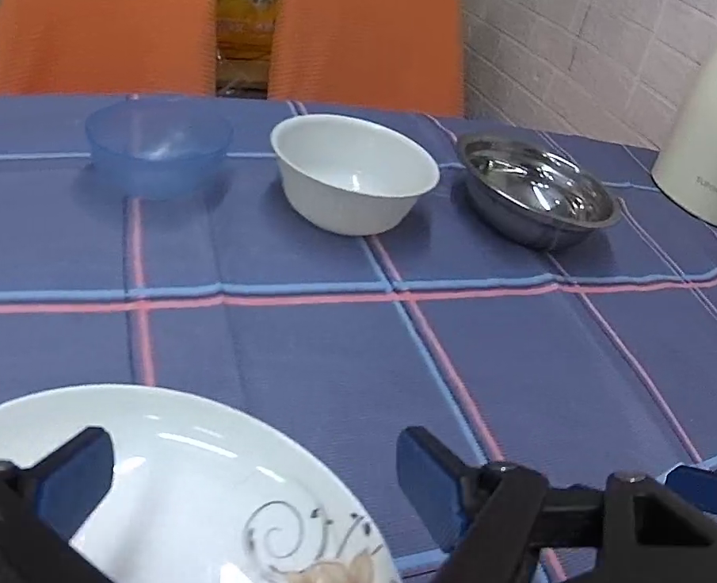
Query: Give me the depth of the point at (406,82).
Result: It's 102.3 cm away.
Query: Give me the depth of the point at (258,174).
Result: It's 42.8 cm away.
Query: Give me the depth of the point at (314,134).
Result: It's 42.0 cm away.
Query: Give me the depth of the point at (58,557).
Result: It's 6.6 cm away.
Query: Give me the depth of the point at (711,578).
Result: It's 6.2 cm away.
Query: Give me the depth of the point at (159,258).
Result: It's 32.9 cm away.
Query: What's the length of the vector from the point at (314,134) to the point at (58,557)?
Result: Close to 38.4 cm.
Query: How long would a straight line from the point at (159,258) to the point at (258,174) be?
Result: 12.7 cm or so.
